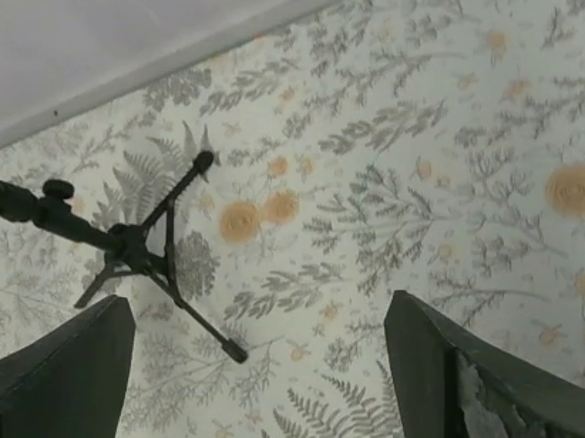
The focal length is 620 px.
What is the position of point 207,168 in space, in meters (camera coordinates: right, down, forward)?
(-0.079, -0.046, 0.565)

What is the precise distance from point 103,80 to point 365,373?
0.426 m

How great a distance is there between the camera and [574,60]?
0.458m

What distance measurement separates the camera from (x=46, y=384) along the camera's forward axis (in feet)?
0.296

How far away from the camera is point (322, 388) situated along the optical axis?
0.455 m

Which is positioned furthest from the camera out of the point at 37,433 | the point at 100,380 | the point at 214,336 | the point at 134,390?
the point at 134,390

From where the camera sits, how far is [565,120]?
446 millimetres

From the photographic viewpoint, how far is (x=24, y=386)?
8.7 centimetres

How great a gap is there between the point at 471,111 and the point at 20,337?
469 millimetres

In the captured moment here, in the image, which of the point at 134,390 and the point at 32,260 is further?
the point at 32,260

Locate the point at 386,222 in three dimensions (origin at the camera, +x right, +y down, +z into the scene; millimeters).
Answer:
(71, 3, 477)

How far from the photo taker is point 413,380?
0.410ft

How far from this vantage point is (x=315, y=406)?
453mm

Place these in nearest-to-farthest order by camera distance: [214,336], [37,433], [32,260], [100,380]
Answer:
1. [37,433]
2. [100,380]
3. [214,336]
4. [32,260]

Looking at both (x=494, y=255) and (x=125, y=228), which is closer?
(x=494, y=255)

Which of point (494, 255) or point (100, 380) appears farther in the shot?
point (494, 255)

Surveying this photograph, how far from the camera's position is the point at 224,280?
1.705 ft

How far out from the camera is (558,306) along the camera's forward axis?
40.9 centimetres

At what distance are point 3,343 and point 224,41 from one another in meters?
0.375

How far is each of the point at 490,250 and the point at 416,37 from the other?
195mm

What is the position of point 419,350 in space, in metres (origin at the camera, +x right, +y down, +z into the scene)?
(0.024, 0.025, 0.119)

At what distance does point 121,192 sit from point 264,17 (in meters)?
0.219

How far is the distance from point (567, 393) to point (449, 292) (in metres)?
0.362
